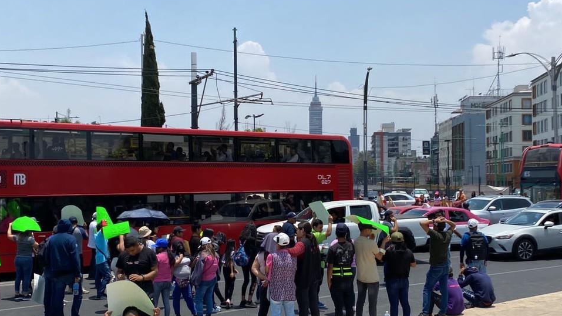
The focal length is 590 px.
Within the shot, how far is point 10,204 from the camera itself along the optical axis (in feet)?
47.5

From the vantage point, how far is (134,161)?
647 inches

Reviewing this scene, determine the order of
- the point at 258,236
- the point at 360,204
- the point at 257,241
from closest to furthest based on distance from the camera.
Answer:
the point at 257,241 → the point at 258,236 → the point at 360,204

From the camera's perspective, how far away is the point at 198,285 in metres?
9.34

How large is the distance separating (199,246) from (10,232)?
20.9 feet

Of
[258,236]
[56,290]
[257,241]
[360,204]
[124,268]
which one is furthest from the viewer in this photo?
[360,204]

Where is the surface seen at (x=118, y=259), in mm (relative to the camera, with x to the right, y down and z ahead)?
(-2263, 1423, 8097)

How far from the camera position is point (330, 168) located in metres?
20.2

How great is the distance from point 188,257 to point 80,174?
7.31 metres

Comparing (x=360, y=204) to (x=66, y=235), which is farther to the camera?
(x=360, y=204)

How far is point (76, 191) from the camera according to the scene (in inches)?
606

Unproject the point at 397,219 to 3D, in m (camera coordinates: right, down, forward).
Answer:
(3.73, 1.97, 18.83)

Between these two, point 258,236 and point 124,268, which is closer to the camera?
point 124,268

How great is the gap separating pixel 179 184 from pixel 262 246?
8.54 m

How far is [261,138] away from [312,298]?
11.0 m

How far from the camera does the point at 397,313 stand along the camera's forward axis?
367 inches

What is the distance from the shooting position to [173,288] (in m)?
10.1

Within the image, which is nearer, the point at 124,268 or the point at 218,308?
the point at 124,268

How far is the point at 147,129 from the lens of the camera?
16802 millimetres

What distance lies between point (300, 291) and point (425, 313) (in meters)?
2.73

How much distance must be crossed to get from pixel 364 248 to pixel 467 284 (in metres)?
3.28

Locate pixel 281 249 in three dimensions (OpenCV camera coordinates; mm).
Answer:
(7, 1227, 7855)

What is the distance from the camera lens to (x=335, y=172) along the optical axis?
799 inches
